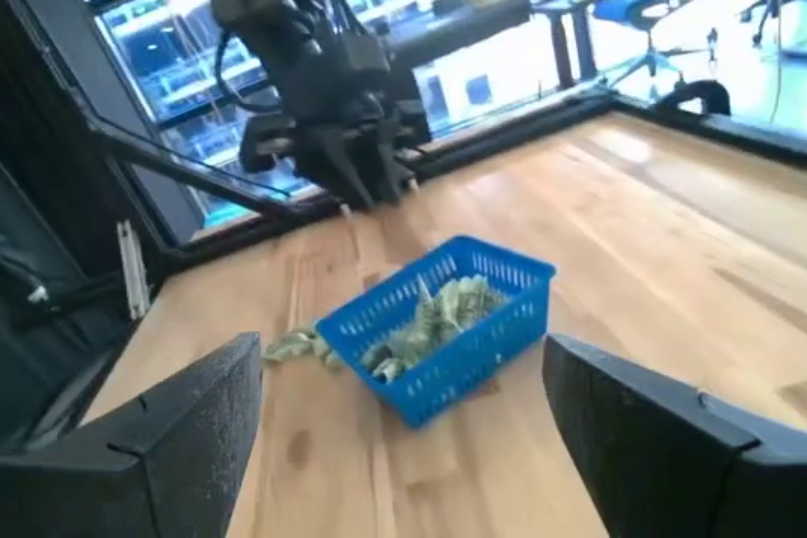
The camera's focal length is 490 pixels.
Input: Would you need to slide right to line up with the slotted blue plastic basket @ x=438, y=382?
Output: yes
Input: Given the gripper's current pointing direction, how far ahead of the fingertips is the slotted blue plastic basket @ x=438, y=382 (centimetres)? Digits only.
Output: 18
